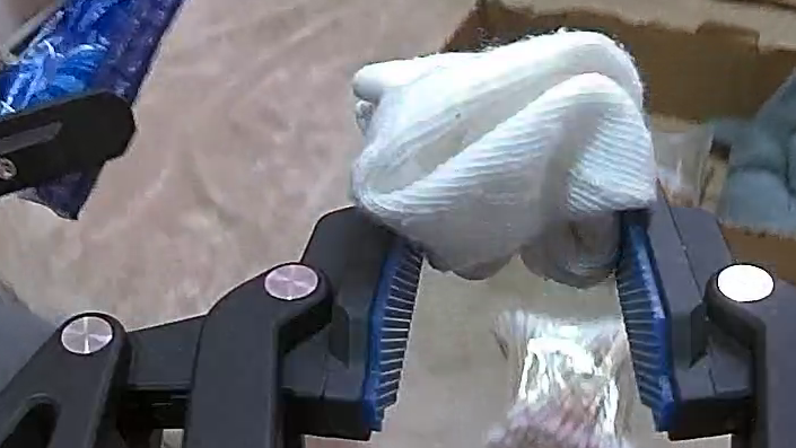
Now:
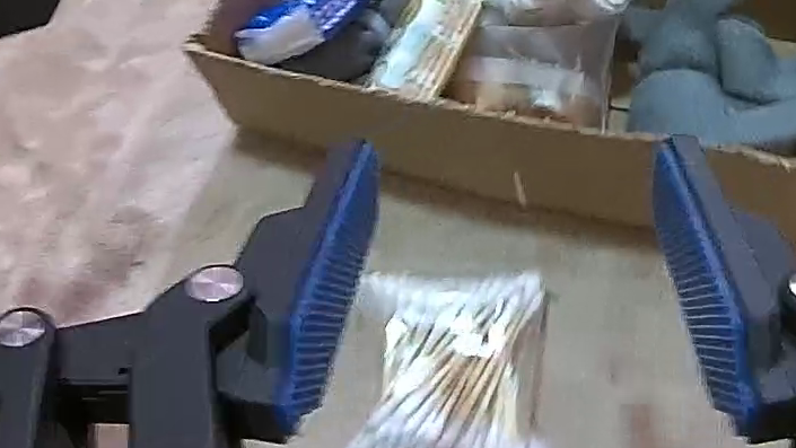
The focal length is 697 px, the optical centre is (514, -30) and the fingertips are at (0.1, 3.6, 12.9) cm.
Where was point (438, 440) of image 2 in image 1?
[555, 436]
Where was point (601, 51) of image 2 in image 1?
[697, 156]
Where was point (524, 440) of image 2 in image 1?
[618, 439]
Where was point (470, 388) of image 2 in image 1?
[582, 398]
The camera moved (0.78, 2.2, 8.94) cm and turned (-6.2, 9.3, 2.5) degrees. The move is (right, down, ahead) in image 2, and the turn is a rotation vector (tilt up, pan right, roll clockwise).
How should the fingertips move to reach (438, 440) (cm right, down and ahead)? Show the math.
In image 1: (555, 436)
Lens distortion: too large to triangulate
Depth by eye ≈ 18.3 cm
Right of the camera ≈ -2.4 cm
Down from the camera ≈ 14.9 cm
From the fingertips = (right, down, depth) - fingertips = (-2.4, 14.9, 18.3) - (0.1, 3.6, 12.9) = (-2.5, 11.3, 5.4) cm
Between the fingers? no
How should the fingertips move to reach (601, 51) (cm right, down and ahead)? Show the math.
In image 1: (697, 156)
Lens distortion: too large to triangulate
Depth by eye ≈ 27.4 cm
Right of the camera = (x - centre x) · depth / focal length = (601 - 514) · 27.4 / 697 = 3.4 cm
Down from the camera = (y - centre y) · depth / focal length = (51 - (-30)) · 27.4 / 697 = 3.2 cm
From the fingertips = (right, down, depth) - fingertips = (3.4, 3.2, 27.4) - (0.1, 3.6, 12.9) = (3.3, -0.4, 14.5) cm
Between the fingers? no
